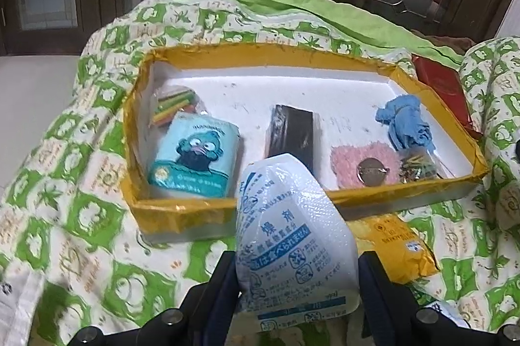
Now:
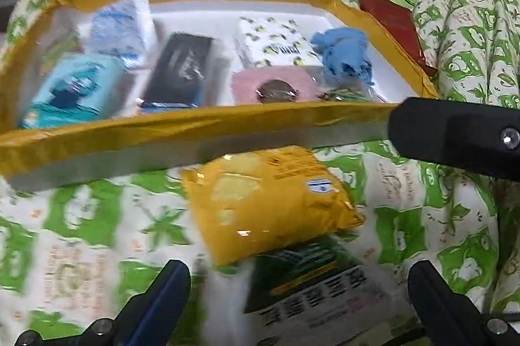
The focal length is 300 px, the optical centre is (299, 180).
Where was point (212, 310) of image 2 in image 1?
[334, 337]
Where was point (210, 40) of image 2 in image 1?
[311, 114]
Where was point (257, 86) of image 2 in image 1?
[356, 164]
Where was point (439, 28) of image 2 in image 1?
[483, 92]
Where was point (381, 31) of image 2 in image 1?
[439, 103]
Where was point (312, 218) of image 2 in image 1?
[408, 270]
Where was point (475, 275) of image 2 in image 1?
[512, 308]
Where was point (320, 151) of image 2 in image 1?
[400, 213]
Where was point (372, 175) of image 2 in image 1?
[438, 233]
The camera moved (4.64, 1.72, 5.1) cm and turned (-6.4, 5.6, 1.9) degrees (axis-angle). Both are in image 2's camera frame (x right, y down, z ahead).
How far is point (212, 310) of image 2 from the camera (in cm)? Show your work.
Match in image 1: (334, 337)
Lens distortion: too large to triangulate
Estimated depth ~ 12.1 cm
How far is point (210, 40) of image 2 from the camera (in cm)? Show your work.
Match in image 1: (311, 114)
Lens distortion: too large to triangulate
Estimated depth ~ 18.8 cm
